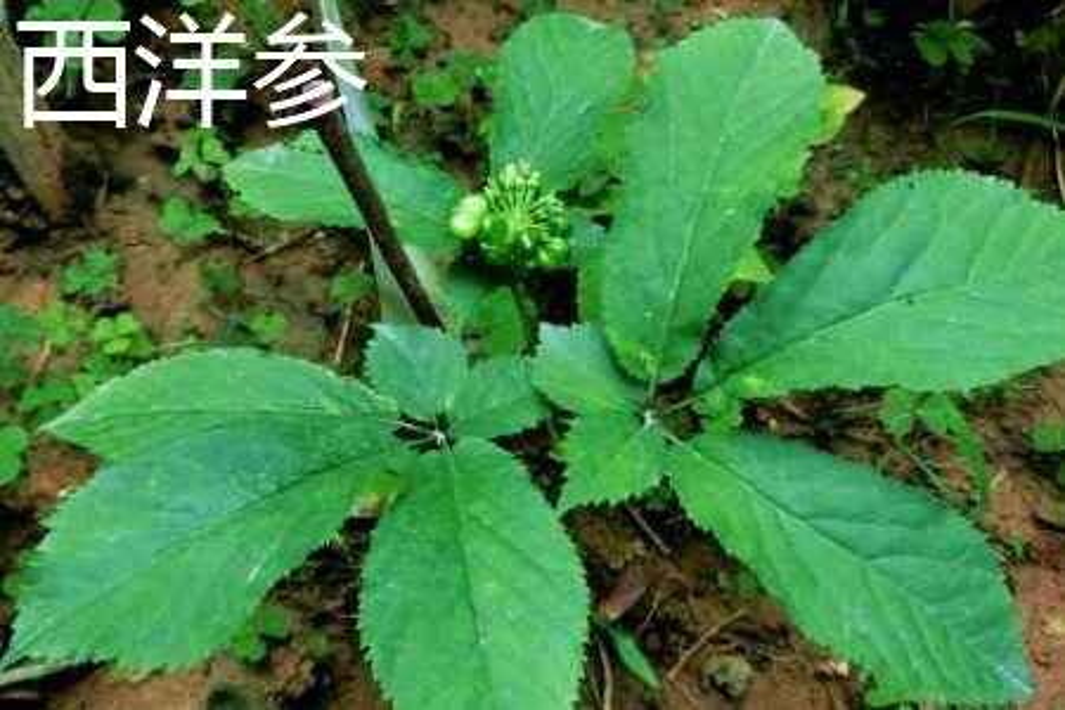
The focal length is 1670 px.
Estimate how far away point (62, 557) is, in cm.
43.5
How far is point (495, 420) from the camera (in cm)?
47.6
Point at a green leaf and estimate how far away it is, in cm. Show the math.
Location: (704, 181)
Opposite edges: (628, 370), (770, 20)
Span in the image = sqrt((770 - 628)^2 + (370 - 20)^2) = 378 px
Actual span: about 10.8 cm
Distance from the camera = focal length * actual span / span in the image = 1670 * 10.8 / 378 = 47.7 cm
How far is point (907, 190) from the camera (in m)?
0.471
